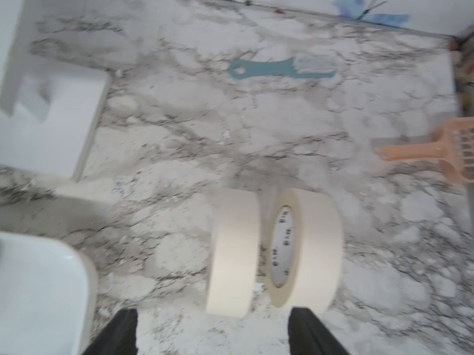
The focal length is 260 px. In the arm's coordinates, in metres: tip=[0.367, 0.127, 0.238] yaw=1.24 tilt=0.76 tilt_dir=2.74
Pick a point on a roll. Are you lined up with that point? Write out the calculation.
Roll: pixel (234, 244)
Going straight down, the gripper lands at: (198, 284)
Gap right in the picture ≈ 0.024 m
Gap up in the picture ≈ 0.037 m
Picture right, in the arm's axes = (cos(yaw), sin(yaw)) = (cos(1.24), sin(1.24)) = (0.325, 0.946)
Picture up, in the arm's axes = (-sin(yaw), cos(yaw)) = (-0.946, 0.325)
Move = gap right × picture right + gap up × picture up = 0.024 × (0.325, 0.946) + 0.037 × (-0.946, 0.325) = (-0.027, 0.035) m
Target = tip + move = (0.367, 0.127) + (-0.027, 0.035) = (0.340, 0.162) m
Length of the move = √((-0.027)² + 0.035²) = 0.044 m
Lined up (within 0.02 m)? 0.044 ≥ 0.02, so no
